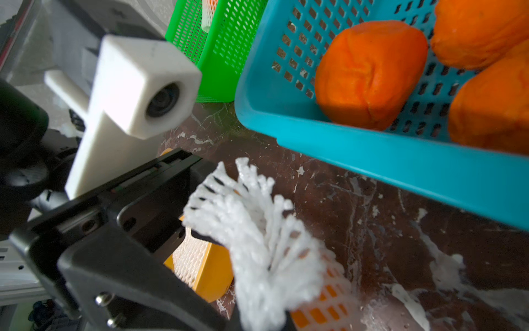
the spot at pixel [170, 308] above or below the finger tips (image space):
below
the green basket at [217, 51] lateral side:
left
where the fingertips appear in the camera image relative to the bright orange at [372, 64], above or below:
below
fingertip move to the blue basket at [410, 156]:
right: 5 cm, up: 6 cm, back: 0 cm
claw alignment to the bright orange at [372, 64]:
right: 7 cm, up: 9 cm
